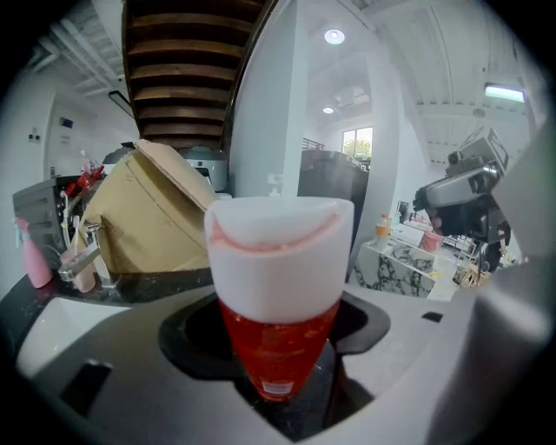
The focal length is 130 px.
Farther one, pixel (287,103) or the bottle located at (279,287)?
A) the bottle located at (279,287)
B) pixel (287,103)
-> B)
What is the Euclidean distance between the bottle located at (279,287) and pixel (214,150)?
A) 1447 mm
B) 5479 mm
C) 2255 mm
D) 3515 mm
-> A)
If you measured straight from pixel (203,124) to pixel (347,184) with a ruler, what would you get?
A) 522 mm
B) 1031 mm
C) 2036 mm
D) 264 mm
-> C)
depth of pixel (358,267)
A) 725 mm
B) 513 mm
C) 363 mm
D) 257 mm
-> A)
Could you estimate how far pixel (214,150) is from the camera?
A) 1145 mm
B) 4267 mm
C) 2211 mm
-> A)
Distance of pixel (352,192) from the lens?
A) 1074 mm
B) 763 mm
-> A)
